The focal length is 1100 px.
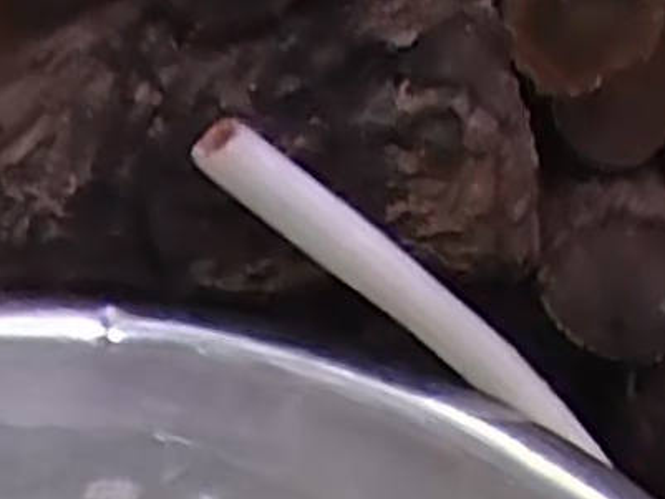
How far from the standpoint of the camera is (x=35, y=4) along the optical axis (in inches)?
28.83

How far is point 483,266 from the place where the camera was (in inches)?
20.43

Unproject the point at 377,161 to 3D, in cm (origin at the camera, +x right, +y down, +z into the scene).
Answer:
(1.9, -3.8, 48.8)

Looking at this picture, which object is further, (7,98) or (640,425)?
(640,425)

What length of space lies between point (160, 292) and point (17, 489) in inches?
4.66

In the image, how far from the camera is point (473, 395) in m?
0.522

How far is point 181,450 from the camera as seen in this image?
21.50 inches

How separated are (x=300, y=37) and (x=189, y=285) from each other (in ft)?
0.440

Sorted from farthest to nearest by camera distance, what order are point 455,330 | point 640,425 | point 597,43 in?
1. point 640,425
2. point 455,330
3. point 597,43

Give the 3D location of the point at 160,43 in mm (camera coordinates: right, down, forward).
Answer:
(-77, -91, 491)

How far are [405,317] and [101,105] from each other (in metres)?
0.168

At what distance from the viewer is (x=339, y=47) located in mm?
493

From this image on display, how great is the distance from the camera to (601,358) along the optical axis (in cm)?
55.8

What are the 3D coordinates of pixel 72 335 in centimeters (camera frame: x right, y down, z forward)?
(-13.1, 4.3, 54.7)

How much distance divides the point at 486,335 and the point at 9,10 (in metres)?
0.427

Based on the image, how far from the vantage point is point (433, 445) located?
1.720 feet

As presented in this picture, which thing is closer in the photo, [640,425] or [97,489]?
[97,489]

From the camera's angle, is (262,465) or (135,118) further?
(262,465)

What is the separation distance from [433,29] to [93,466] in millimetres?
262

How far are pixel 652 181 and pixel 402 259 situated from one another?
5.33 inches

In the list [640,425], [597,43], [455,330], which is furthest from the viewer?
[640,425]

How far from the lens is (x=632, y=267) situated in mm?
538

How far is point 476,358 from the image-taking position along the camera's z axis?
0.514 m
